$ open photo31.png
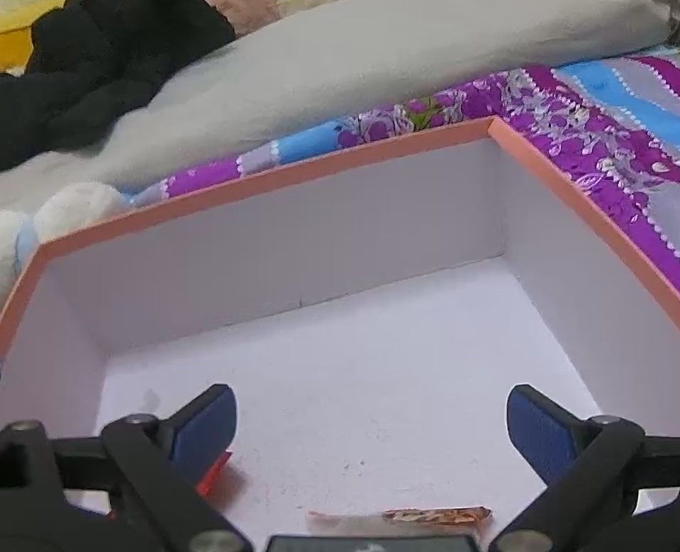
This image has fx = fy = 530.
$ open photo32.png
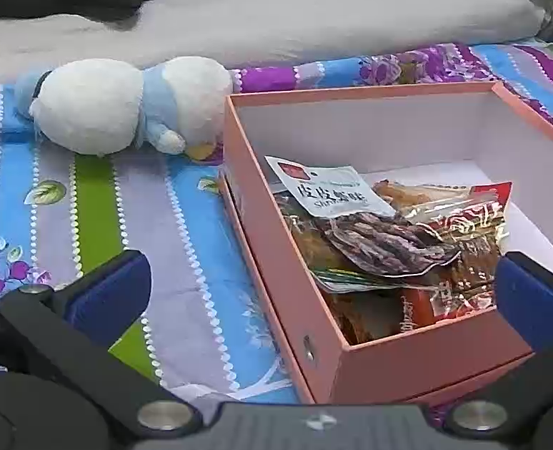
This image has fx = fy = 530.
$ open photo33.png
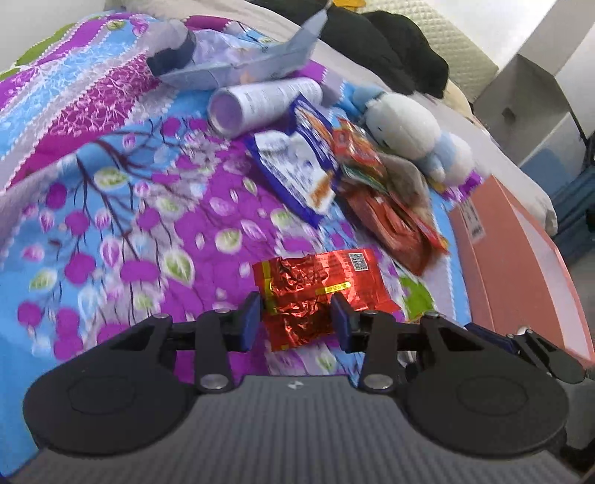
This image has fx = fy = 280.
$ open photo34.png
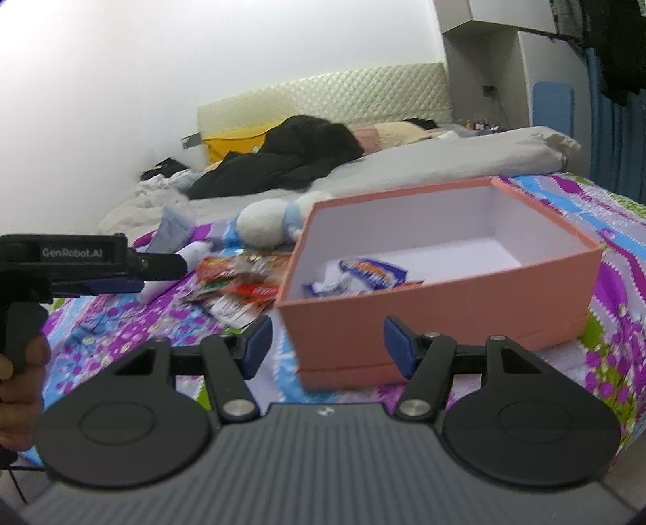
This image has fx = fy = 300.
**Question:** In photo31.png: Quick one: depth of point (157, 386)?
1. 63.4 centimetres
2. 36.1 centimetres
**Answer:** 2

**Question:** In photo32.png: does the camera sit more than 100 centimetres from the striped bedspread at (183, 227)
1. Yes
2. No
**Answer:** 2

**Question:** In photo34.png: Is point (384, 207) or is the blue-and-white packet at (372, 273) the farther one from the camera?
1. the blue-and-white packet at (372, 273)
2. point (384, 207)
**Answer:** 2

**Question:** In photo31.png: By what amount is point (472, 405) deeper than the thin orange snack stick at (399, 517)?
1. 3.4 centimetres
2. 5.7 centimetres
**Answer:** 2

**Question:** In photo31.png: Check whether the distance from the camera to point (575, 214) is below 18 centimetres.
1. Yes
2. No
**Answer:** 2

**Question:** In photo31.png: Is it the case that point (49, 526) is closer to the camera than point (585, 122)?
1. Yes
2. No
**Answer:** 1

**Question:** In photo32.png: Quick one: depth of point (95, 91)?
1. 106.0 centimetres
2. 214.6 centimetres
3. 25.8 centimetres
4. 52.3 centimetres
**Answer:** 4

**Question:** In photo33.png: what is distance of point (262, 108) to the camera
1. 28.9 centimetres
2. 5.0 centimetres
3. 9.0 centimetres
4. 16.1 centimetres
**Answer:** 1

